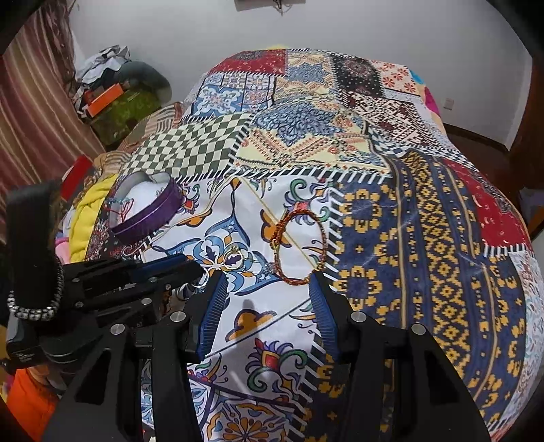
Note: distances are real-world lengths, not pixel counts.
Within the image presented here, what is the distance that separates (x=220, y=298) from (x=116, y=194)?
0.784ft

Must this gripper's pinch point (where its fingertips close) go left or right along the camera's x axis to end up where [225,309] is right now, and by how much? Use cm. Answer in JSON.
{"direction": "left", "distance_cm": 3.4}

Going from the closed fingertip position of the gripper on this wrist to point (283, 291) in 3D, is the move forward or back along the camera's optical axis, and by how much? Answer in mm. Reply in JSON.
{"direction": "forward", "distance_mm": 35}

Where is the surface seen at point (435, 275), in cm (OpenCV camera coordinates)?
(12.8, 3.8, 11.7)

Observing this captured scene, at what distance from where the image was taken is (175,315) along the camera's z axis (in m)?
0.076

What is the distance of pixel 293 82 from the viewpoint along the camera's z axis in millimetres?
464

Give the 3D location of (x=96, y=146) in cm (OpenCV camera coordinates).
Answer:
(-138.0, -64.2, 121.1)

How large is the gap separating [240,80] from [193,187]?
0.435 m

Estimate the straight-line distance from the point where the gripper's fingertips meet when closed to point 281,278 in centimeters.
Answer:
4.7

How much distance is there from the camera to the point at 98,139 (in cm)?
120.5

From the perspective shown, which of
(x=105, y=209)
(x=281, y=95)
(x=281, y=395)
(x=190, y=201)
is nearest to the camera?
(x=281, y=395)

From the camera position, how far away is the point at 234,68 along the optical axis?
19.65 inches

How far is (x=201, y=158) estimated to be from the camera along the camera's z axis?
0.837ft

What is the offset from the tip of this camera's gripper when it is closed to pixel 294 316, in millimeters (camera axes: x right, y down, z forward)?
(21, 34, 20)

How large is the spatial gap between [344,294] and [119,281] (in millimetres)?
180

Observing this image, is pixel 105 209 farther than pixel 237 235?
Yes

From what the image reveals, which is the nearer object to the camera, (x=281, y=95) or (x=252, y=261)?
(x=252, y=261)

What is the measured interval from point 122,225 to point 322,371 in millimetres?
240

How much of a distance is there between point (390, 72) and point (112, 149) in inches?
75.12

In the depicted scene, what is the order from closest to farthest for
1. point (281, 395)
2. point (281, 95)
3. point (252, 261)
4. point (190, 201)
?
point (281, 395) < point (252, 261) < point (190, 201) < point (281, 95)

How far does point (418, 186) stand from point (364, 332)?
0.565ft

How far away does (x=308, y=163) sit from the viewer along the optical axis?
0.203m

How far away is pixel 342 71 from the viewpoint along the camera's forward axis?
17.87 inches

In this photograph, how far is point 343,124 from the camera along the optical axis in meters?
0.297

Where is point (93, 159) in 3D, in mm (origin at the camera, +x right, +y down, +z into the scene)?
(-1416, -538, 1238)

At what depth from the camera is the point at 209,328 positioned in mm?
78
